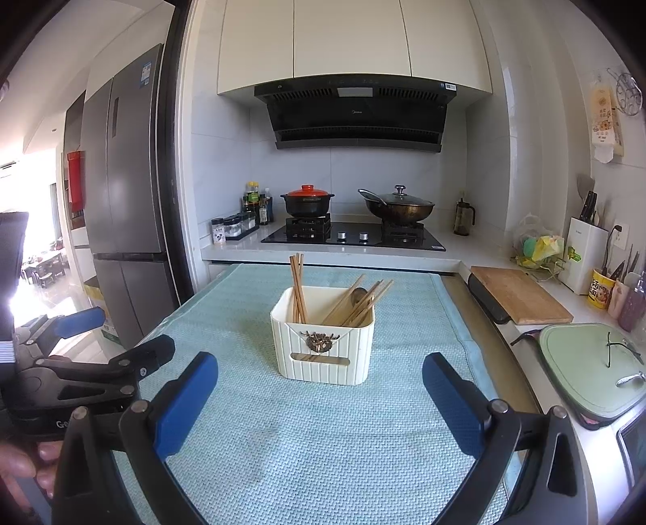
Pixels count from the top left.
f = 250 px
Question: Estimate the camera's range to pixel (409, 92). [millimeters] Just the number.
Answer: 792

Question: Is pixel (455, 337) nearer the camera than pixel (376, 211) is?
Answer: yep

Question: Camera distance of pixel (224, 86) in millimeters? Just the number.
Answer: 836

